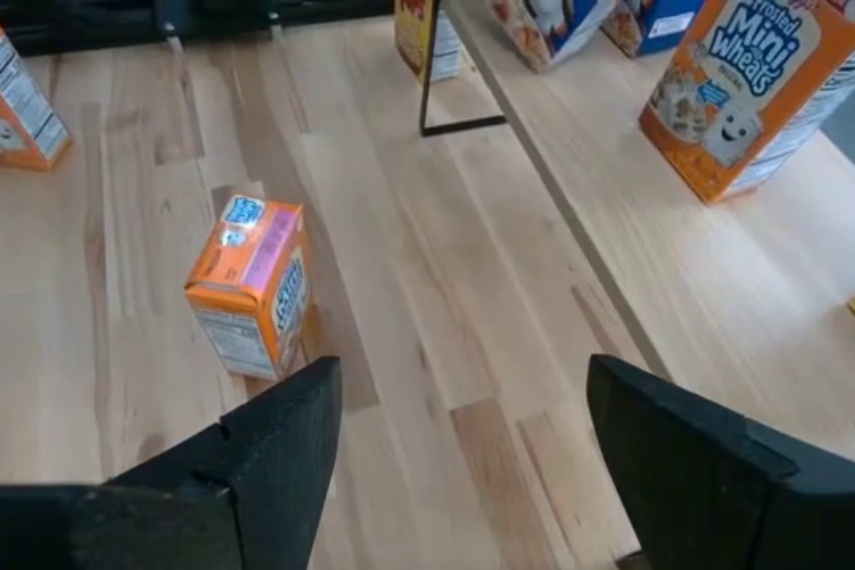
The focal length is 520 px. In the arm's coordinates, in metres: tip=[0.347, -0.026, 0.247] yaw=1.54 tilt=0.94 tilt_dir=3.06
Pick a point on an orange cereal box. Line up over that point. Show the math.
Orange cereal box: pixel (774, 56)
Going straight down, the gripper lands at: (414, 540)
Offset right in the picture ≈ 0.152 m
Offset up in the picture ≈ 0.173 m
Picture right, in the arm's axes = (cos(yaw), sin(yaw)) = (cos(1.54), sin(1.54)) = (0.031, 1.000)
Picture up, in the arm's axes = (-sin(yaw), cos(yaw)) = (-1.000, 0.031)
Move = offset right · picture right + offset up · picture up = 0.152 · (0.031, 1.000) + 0.173 · (-1.000, 0.031) = (-0.168, 0.157) m
Target = tip + move = (0.347, -0.026) + (-0.168, 0.157) = (0.179, 0.131) m
Distance to move = √((-0.168)² + 0.157²) = 0.230 m
Lined up before moving (within 0.02 m)? 0.230 ≥ 0.02, so no
